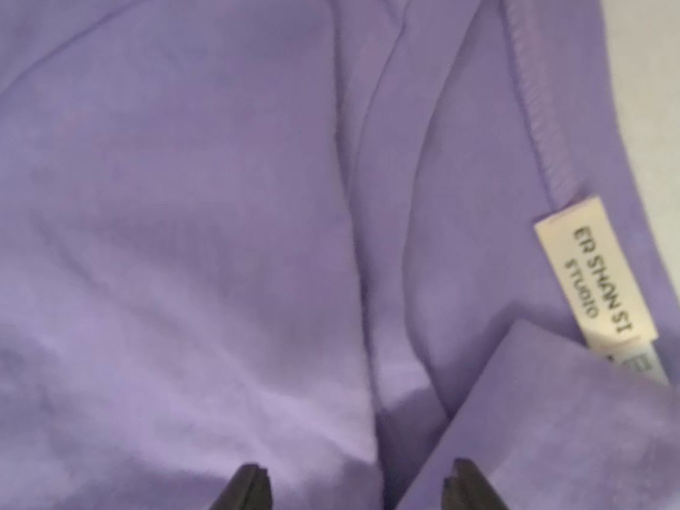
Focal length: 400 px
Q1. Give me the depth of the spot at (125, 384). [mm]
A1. 121 mm.

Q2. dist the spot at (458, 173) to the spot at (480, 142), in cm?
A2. 1.0 cm.

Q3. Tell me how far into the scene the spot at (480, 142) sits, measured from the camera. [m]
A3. 0.108 m.

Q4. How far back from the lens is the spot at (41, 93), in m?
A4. 0.109 m.

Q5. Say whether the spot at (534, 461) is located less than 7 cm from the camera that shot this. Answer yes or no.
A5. No.

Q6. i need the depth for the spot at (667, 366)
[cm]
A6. 11.3 cm.

